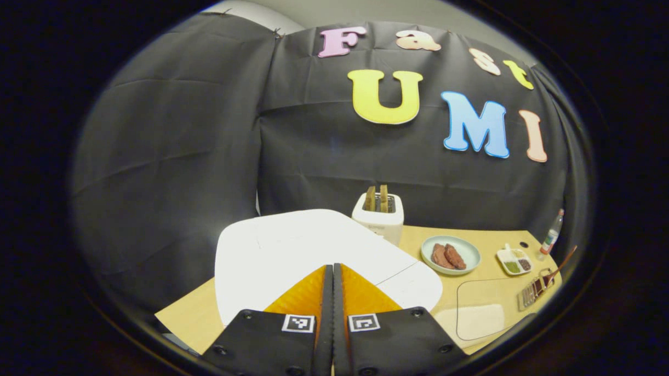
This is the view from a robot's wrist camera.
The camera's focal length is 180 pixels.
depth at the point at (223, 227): 739 mm
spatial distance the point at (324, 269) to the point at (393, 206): 369 mm
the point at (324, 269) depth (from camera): 131 mm
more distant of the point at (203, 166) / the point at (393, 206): the point at (203, 166)
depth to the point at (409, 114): 629 mm
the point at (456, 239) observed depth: 465 mm
